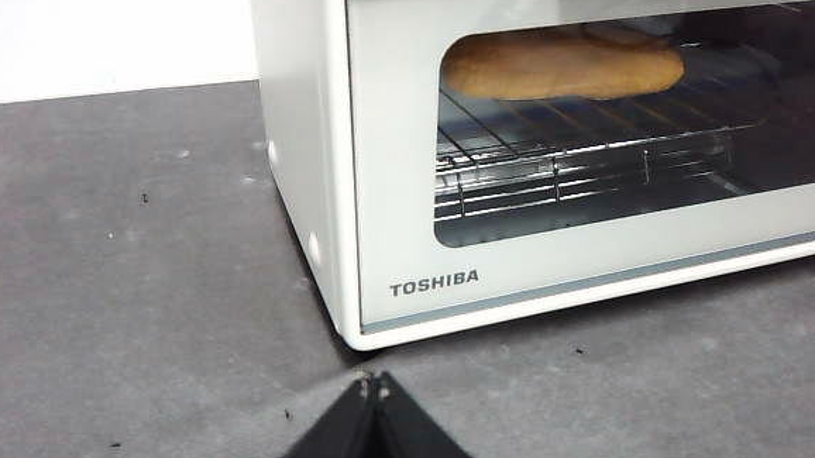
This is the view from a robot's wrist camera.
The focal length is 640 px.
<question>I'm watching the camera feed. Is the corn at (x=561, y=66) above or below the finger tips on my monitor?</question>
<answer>above</answer>
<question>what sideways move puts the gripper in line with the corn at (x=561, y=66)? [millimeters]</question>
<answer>right: 99</answer>
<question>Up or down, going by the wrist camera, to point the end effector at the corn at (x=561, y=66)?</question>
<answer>up</answer>
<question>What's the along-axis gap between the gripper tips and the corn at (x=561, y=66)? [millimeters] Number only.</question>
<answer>254</answer>
